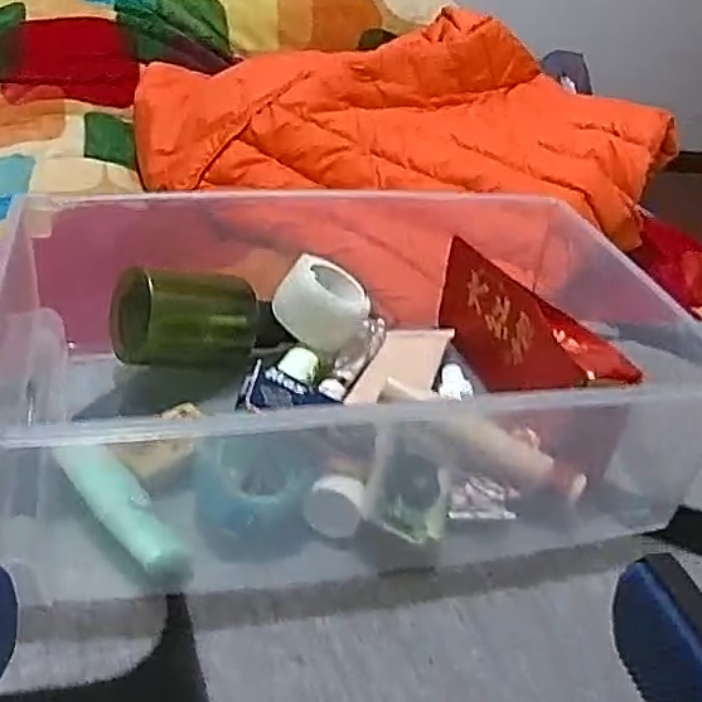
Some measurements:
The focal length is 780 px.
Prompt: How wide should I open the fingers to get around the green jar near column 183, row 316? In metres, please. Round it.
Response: about 0.04 metres

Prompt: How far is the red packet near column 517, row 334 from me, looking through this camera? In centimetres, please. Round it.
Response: about 32 centimetres

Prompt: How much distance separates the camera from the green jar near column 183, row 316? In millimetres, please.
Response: about 309 millimetres

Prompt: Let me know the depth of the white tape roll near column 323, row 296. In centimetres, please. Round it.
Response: about 33 centimetres

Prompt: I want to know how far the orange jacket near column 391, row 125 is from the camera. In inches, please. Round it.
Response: about 26 inches

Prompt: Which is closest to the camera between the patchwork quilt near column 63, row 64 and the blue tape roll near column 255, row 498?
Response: the blue tape roll

